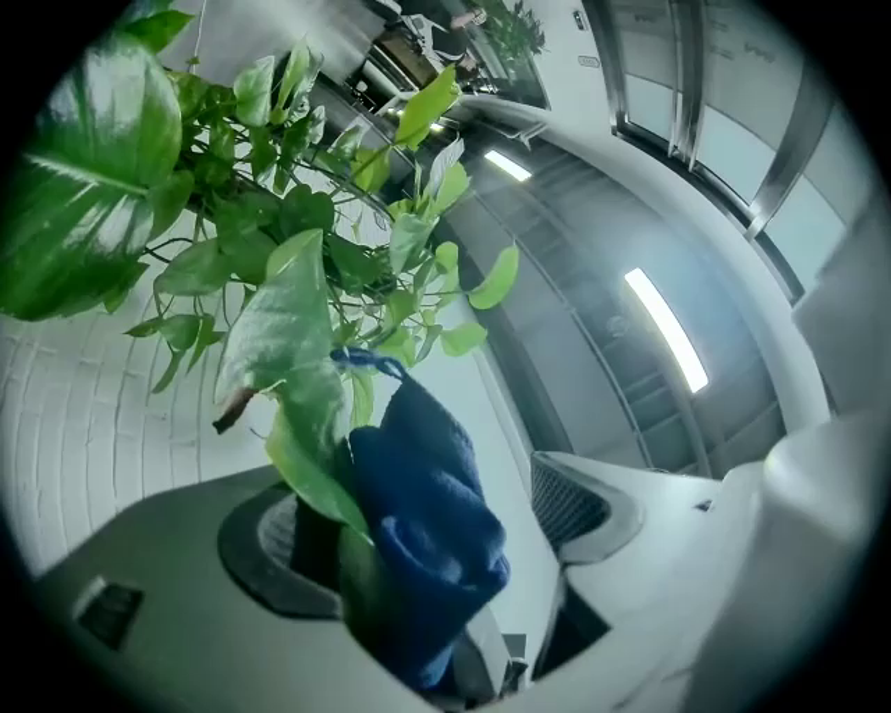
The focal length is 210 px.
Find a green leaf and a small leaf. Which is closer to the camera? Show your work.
Green leaf: pixel (496, 286), depth ≈ 44.0 cm
Small leaf: pixel (465, 337), depth ≈ 49.5 cm
Depths: 44.0 < 49.5
Answer: green leaf
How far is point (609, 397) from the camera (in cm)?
156.7
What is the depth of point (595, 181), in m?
2.114
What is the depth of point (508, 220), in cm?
275.4
